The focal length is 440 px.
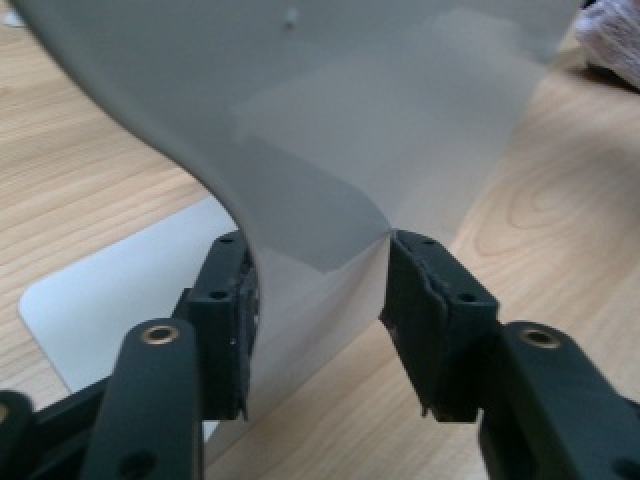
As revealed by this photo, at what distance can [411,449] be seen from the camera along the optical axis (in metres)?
0.128

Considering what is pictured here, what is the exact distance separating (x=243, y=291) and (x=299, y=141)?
0.029 metres

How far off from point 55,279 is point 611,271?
224 millimetres

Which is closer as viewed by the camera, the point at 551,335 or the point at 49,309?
the point at 551,335

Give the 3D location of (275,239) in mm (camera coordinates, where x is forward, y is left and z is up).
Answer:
(77, 8, 0)

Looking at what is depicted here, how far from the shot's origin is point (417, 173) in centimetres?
10.9

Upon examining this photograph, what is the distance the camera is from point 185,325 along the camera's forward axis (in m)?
0.068

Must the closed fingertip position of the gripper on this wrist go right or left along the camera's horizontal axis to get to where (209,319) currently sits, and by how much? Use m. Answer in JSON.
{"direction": "left", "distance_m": 0.017}

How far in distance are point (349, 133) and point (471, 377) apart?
4.8 centimetres

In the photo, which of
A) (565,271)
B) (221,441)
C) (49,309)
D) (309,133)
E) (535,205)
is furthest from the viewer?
(535,205)

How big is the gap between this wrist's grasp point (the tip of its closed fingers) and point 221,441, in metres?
0.053

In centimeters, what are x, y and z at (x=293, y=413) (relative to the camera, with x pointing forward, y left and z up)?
(12.8, 0.8, -5.1)

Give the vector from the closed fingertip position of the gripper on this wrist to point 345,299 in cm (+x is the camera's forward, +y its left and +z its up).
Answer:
(0.0, -0.7, -0.8)

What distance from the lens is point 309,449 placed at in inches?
4.80

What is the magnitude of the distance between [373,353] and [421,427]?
26mm

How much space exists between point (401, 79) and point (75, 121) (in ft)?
0.622

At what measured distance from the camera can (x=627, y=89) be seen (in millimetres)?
353

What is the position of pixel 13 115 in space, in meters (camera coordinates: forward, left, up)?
(0.204, 0.154, 0.063)

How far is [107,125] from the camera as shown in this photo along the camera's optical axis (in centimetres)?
21.1

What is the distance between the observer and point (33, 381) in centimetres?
11.9

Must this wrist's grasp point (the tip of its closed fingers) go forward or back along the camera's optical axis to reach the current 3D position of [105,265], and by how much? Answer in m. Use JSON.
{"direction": "forward", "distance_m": 0.038}

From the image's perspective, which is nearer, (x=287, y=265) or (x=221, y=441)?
(x=287, y=265)

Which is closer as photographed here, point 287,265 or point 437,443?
point 287,265

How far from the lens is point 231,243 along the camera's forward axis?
0.094 meters

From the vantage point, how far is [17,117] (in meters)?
0.203

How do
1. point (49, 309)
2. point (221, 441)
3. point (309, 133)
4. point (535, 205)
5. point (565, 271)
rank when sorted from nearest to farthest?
point (309, 133), point (221, 441), point (49, 309), point (565, 271), point (535, 205)

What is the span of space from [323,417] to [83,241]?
10.9 centimetres
